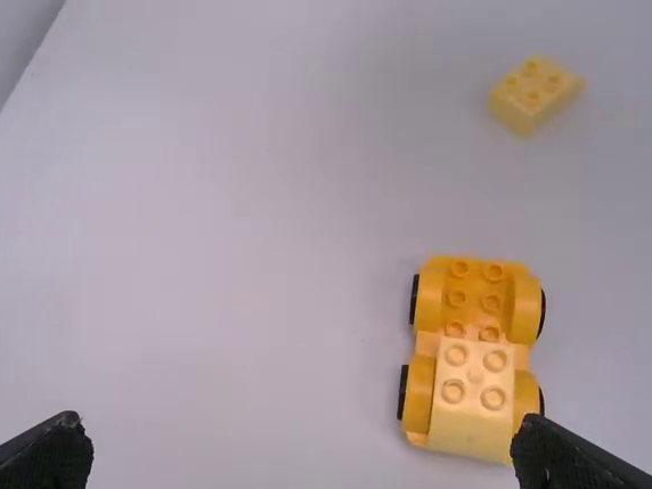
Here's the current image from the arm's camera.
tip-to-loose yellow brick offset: right by 13.7cm, up by 5.6cm, forward by 20.5cm
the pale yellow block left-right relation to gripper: right
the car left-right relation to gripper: right
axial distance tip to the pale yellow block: 7.6cm
